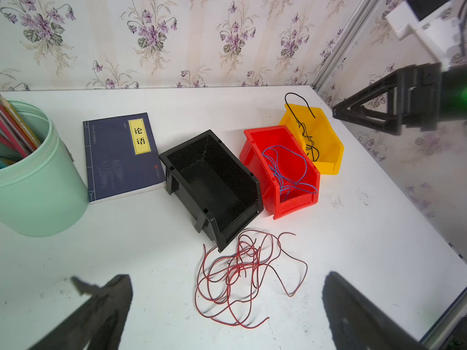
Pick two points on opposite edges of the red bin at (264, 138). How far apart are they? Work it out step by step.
True size ≈ 18.4 cm
Edge pixels: (259, 128), (301, 208)
Size in pixels = √((301 - 259)² + (208 - 128)²) = 90 px
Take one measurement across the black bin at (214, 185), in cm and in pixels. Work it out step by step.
True size ≈ 18.5 cm
Edge pixels: (173, 148), (246, 224)
Size in pixels = √((246 - 173)² + (224 - 148)²) = 105 px
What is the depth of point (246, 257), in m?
0.366
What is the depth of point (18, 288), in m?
0.264
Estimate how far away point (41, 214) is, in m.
0.263
